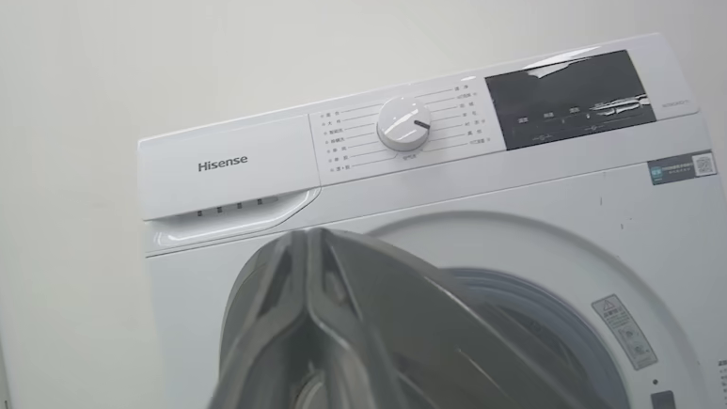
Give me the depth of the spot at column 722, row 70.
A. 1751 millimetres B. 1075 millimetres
B. 1075 millimetres
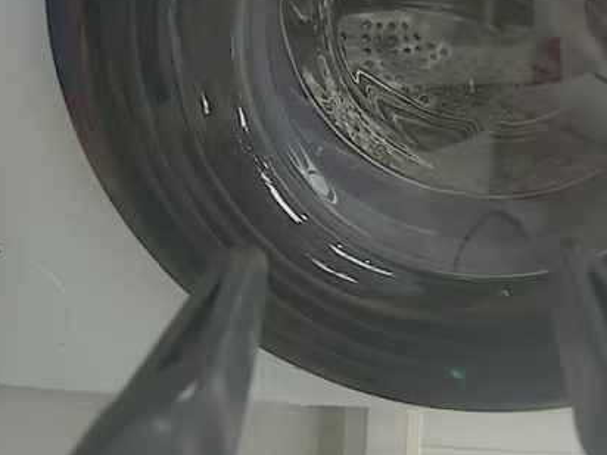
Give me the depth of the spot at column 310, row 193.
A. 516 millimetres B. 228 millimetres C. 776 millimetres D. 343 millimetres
A. 516 millimetres
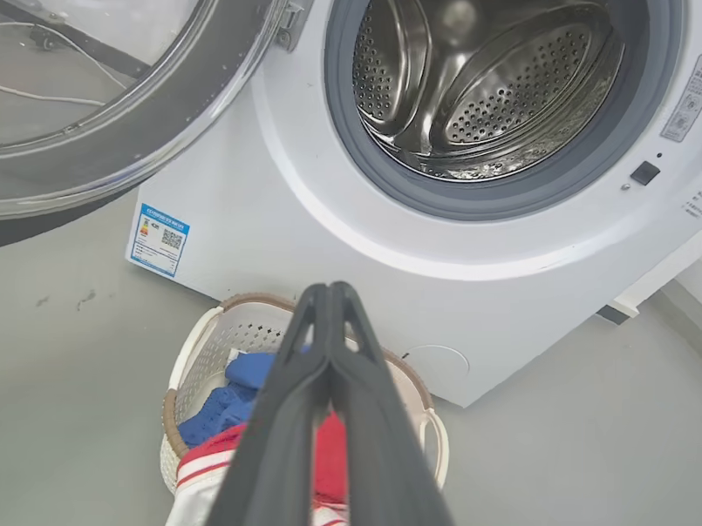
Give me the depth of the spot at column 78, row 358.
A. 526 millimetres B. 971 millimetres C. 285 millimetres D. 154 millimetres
A. 526 millimetres
